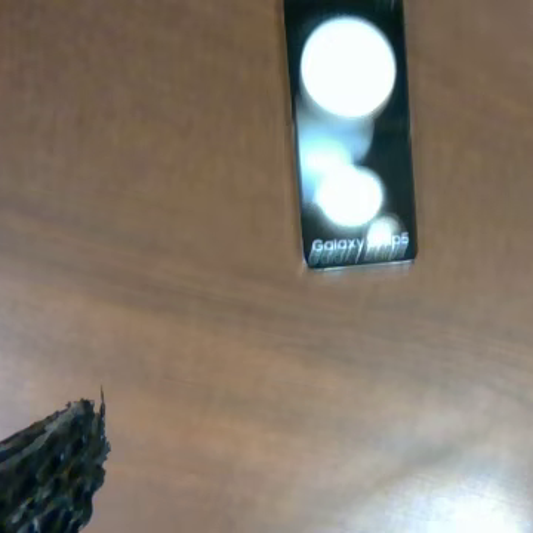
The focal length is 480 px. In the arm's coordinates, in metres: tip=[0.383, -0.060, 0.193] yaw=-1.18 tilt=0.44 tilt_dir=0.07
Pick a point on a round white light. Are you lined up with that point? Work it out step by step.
Round white light: pixel (348, 64)
Spot straight below the gripper: (288, 308)
Gap right in the picture ~ 0.034 m
Gap up in the picture ~ 0.149 m
Picture right, in the arm's axes = (cos(yaw), sin(yaw)) = (cos(-1.18), sin(-1.18)) = (0.381, -0.925)
Picture up, in the arm's axes = (-sin(yaw), cos(yaw)) = (0.925, 0.381)
Move = gap right * picture right + gap up * picture up = 0.034 * (0.381, -0.925) + 0.149 * (0.925, 0.381) = (0.151, 0.025) m
New position = tip + move = (0.383, -0.060) + (0.151, 0.025) = (0.534, -0.035) m
Distance to move = sqrt(0.151**2 + 0.025**2) = 0.153 m
Lined up (within 0.02 m)? 0.153 >= 0.02, so no
